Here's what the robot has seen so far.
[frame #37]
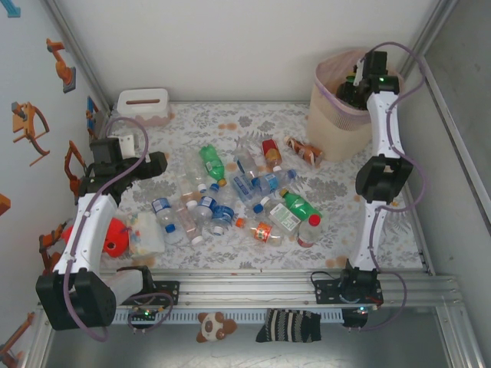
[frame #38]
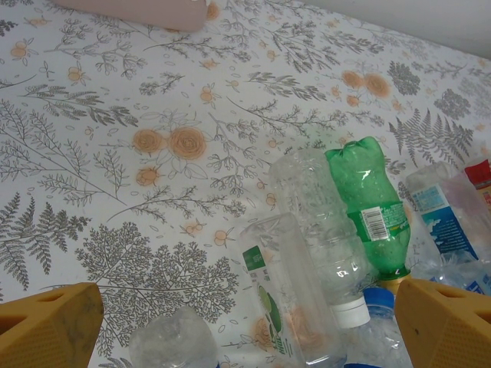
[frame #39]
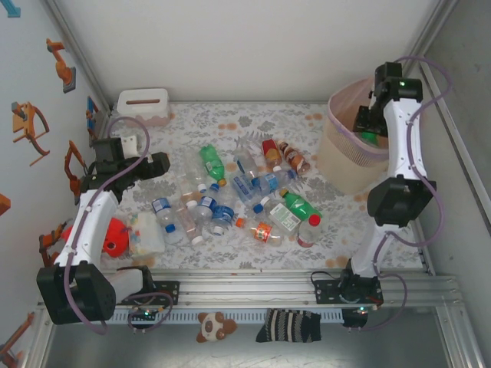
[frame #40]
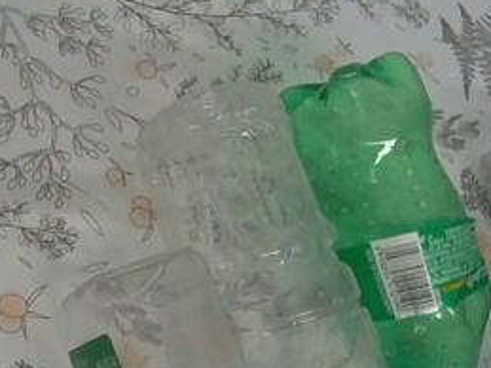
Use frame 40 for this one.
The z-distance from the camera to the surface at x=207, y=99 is 28.3cm.
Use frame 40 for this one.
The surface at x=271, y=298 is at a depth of 26.4cm.
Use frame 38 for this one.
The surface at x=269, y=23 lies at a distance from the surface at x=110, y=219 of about 33.6cm.
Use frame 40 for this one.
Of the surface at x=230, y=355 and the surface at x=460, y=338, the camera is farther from the surface at x=460, y=338.
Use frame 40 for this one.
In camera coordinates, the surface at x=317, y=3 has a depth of 39.7cm.
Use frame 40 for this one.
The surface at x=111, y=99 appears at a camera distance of 32.1cm.
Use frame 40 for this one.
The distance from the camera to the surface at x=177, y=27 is 35.1cm.
